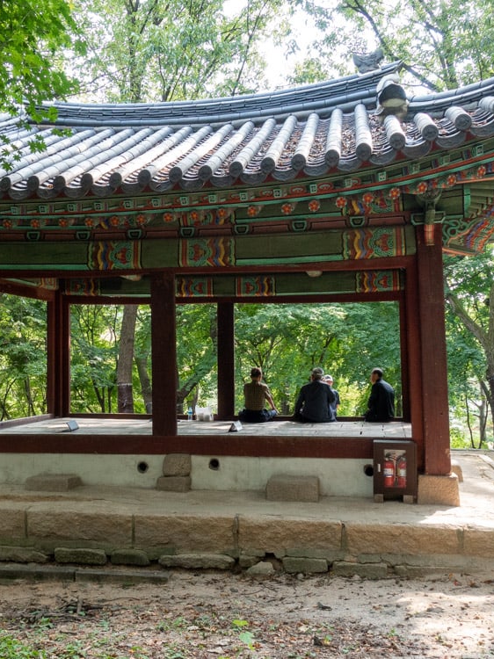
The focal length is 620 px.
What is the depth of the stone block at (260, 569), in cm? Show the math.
Opposite edges: (244, 572), (276, 570)
Physical size ≈ 29.7 cm
Apparent size = √((276 − 244)² + (572 − 570)²) = 32 px
Distance = focal length × physical size ÷ apparent size = 620 × 29.7 ÷ 32 = 575.4 cm
